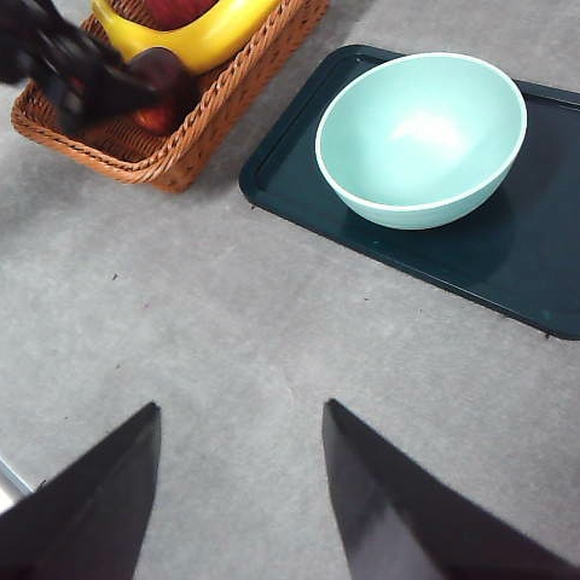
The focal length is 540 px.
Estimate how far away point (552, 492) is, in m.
0.27
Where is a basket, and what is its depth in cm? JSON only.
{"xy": [179, 156], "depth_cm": 38.6}
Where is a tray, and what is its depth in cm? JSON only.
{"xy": [532, 256], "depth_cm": 32.6}
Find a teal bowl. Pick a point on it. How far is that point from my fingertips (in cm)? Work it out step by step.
Where the fingertips would meet: at (243, 419), depth ≈ 12.3 cm
Teal bowl: at (421, 138), depth ≈ 38.2 cm
Ahead = object depth - fingertip depth = 38.2 - 12.3 = 25.9 cm
Right of the fingertips ≈ 12.6 cm
Down from the fingertips ≈ -13.5 cm
Straight-line distance = sqrt(ahead^2 + right^2 + down^2) = sqrt(25.9^2 + 12.6^2 + (-13.5)^2) = 31.8 cm
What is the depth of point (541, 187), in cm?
34.5
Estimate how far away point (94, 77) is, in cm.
36.5
